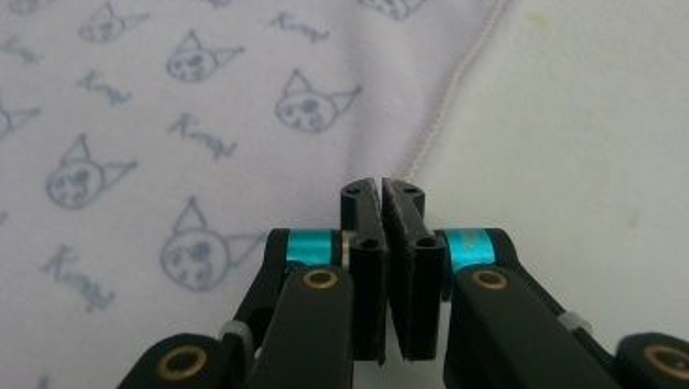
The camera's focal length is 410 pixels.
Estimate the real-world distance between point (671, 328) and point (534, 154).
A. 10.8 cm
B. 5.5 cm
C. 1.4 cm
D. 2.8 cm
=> B
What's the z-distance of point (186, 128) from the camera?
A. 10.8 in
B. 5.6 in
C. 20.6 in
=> B
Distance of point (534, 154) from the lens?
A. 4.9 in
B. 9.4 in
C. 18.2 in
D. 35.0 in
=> A
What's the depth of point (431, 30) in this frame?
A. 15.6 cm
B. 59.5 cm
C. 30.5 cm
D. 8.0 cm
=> A
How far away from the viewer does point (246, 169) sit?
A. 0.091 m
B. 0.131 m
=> B
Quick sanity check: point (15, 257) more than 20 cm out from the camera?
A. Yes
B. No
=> B
